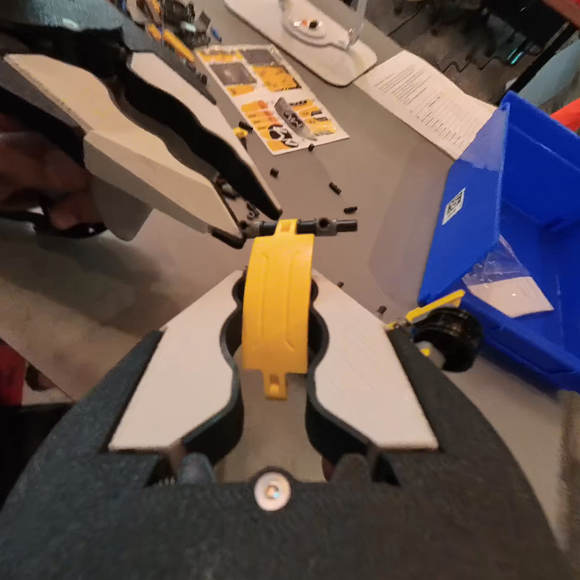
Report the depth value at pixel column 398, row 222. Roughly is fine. 0.37 m
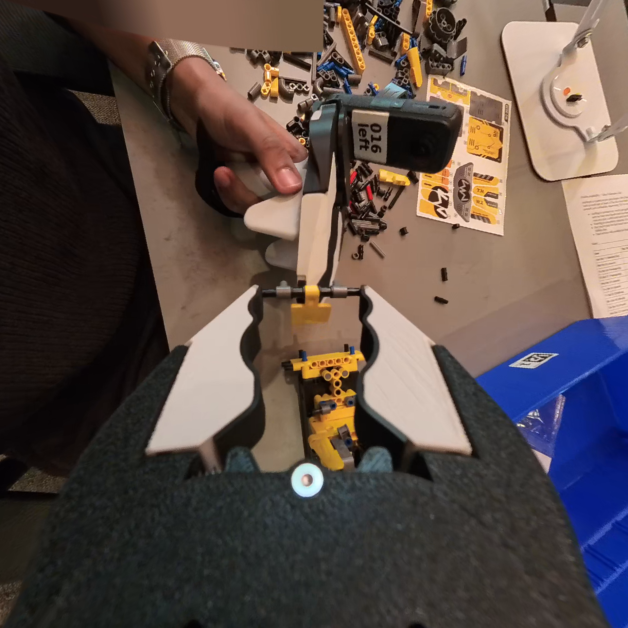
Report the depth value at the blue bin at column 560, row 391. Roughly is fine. 0.22 m
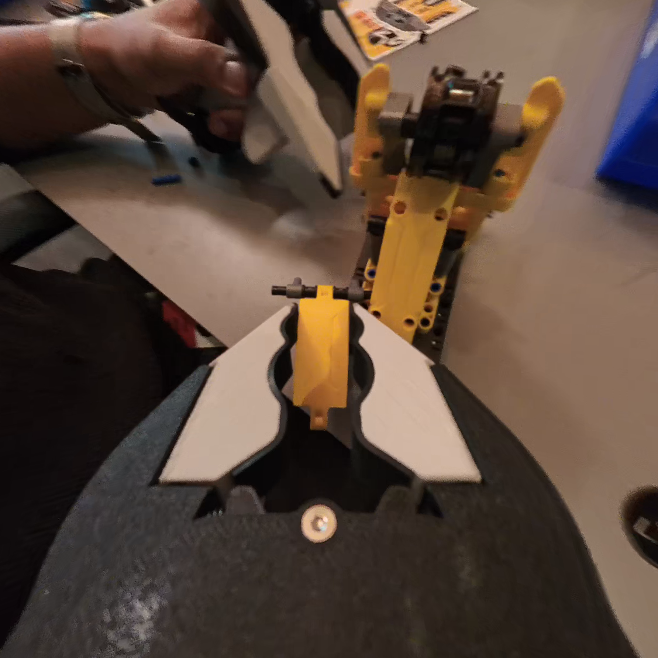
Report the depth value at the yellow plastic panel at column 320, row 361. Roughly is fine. 0.13 m
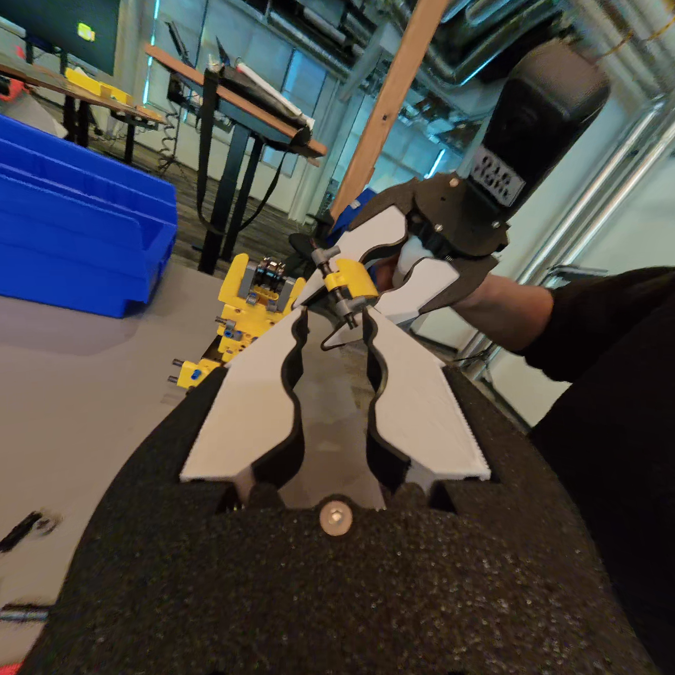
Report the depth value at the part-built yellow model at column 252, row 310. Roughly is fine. 0.26 m
